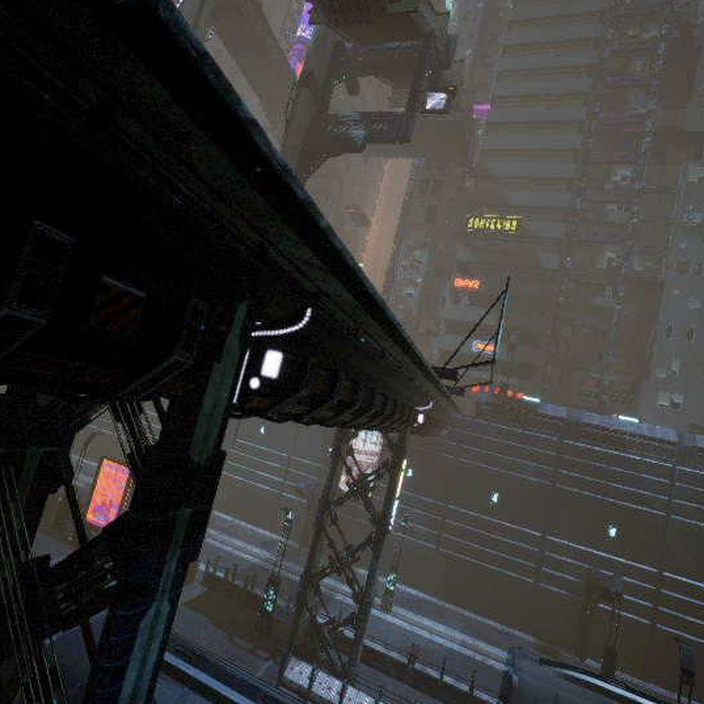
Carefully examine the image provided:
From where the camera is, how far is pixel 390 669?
18106 millimetres

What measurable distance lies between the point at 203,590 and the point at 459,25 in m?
60.0

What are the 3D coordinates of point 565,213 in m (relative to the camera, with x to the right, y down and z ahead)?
(19.95, -13.09, 40.59)

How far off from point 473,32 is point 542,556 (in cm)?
5316

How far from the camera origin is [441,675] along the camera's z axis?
17513mm

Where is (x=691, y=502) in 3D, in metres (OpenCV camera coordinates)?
(19.38, 8.65, 25.19)

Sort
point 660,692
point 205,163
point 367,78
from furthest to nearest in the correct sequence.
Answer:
point 367,78, point 660,692, point 205,163

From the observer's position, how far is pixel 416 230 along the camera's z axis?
45222mm

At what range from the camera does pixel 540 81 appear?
1689 inches

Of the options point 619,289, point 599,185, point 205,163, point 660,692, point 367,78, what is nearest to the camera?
point 205,163

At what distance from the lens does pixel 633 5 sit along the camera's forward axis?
4288 cm

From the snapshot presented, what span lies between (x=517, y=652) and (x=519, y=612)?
3315mm

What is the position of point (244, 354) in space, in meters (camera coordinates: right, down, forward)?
(-1.36, 0.03, 5.20)

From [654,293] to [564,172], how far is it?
14.4 meters

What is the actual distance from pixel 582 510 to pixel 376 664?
15.9 meters

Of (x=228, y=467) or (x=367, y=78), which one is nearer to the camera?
(x=228, y=467)

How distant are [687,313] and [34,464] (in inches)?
1842

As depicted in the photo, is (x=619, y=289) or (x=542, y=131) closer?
(x=619, y=289)

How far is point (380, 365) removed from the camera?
9.05m

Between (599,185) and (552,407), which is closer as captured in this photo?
(552,407)

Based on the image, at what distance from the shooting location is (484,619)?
26.5 metres

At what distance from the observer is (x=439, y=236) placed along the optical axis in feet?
151

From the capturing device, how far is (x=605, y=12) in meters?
42.7
